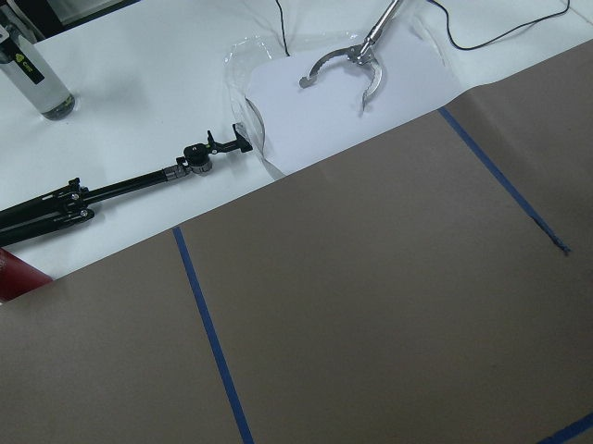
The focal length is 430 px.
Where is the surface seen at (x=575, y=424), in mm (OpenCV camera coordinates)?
(265, 190, 406)

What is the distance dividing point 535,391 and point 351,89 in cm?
55.3

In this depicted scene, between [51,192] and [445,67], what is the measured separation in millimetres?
699

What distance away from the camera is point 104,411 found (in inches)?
18.46

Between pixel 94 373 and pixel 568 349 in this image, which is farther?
pixel 94 373

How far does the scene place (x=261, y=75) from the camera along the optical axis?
2.679ft

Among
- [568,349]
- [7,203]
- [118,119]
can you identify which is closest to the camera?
[568,349]

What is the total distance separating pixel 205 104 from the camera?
804mm

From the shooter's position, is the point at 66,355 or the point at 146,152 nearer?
the point at 66,355

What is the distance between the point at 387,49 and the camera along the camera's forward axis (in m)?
0.80

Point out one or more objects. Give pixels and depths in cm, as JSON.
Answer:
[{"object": "tripod", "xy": [119, 184], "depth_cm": 71.2}]

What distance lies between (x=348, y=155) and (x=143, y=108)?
451mm

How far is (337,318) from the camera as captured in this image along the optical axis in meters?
0.48

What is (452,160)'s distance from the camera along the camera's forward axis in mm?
563

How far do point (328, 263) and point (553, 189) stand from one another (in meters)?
0.29

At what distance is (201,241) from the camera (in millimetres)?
554

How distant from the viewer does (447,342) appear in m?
0.46

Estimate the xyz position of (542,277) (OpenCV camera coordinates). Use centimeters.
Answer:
(27.2, 5.8, 47.6)
